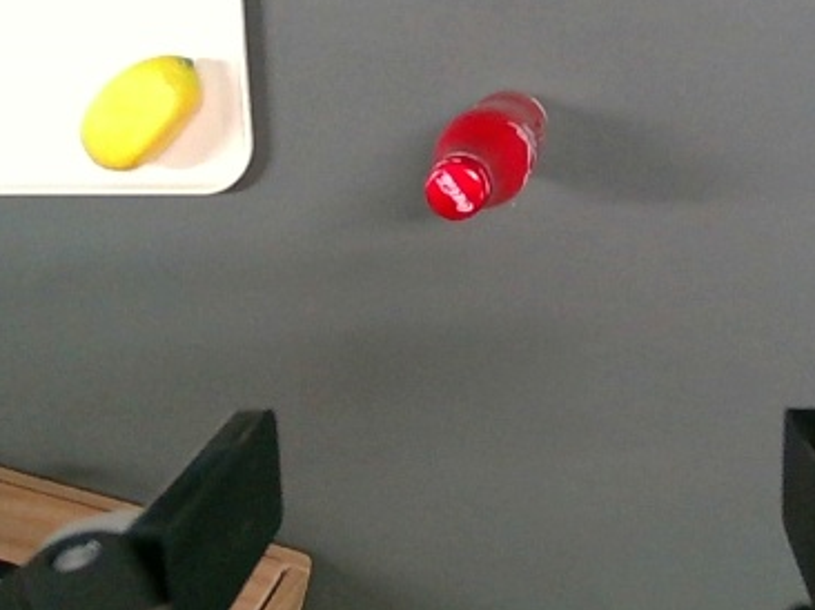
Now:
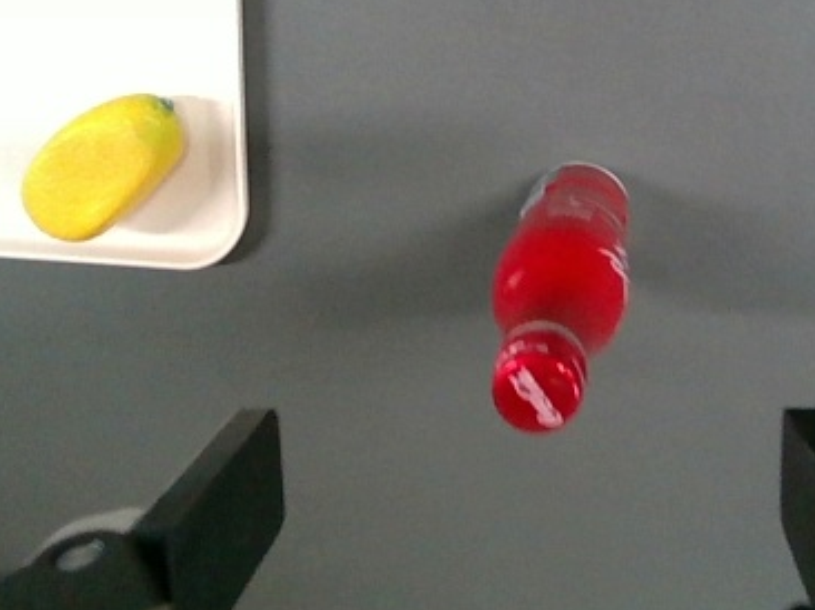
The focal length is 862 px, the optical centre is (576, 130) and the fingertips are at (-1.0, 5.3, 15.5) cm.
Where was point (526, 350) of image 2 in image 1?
[448, 163]
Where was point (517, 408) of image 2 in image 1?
[442, 200]
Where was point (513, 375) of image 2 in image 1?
[438, 178]
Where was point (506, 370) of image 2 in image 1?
[434, 177]
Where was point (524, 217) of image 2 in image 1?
[460, 116]
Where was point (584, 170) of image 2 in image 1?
[509, 92]
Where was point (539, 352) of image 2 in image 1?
[457, 164]
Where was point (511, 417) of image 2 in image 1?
[438, 207]
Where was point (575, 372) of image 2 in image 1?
[482, 179]
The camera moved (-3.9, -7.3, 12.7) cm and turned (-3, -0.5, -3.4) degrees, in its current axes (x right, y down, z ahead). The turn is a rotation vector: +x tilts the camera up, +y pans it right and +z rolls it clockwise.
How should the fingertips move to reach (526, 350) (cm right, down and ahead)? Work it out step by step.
Same point in image 1: (448, 163)
Lens distortion: small
With the camera's turn undone = (448, 163) rotated by (3, 0.5, 3.4) degrees = (455, 110)
Parallax in y = 110 − 350 = -240 px
Pixels from centre = 110 − 130 = -20 px
Depth = (focal length × move down − pixels from centre × move ahead) ÷ parallax = (862 × (-7.3) − (-20) × 12.7) ÷ (-240) = (-6292.6 − (-254)) ÷ (-240) = -6038.6 ÷ (-240) = 25.2 cm
Right of the camera = (x − centre x) × depth ÷ focal length = (526 − 576) × 25.2 ÷ 862 = -1.5 cm
Down from the camera = (y − centre y) × depth ÷ focal length = (350 − 130) × 25.2 ÷ 862 = 6.4 cm
Offset = (right, down, depth) − fingertips = (-1.5, 6.4, 25.2) − (-1.0, 5.3, 15.5) = (-0.5, 1.1, 9.7) cm
Would the fingertips close on that exact spot? no
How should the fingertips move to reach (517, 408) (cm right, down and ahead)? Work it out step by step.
Same point in image 1: (442, 200)
Lens distortion: small
With the camera's turn undone = (442, 200) rotated by (3, 0.5, 3.4) degrees = (447, 147)
Parallax in y = 147 − 408 = -261 px
Pixels from centre = 147 − 130 = 17 px
Depth = (focal length × move down − pixels from centre × move ahead) ÷ parallax = (862 × (-7.3) − 17 × 12.7) ÷ (-261) = (-6292.6 − 215.9) ÷ (-261) = -6508.5 ÷ (-261) = 24.9 cm
Right of the camera = (x − centre x) × depth ÷ focal length = (517 − 576) × 24.9 ÷ 862 = -1.7 cm
Down from the camera = (y − centre y) × depth ÷ focal length = (408 − 130) × 24.9 ÷ 862 = 8.0 cm
Offset = (right, down, depth) − fingertips = (-1.7, 8.0, 24.9) − (-1.0, 5.3, 15.5) = (-0.7, 2.7, 9.4) cm
Would the fingertips close on that exact spot? no
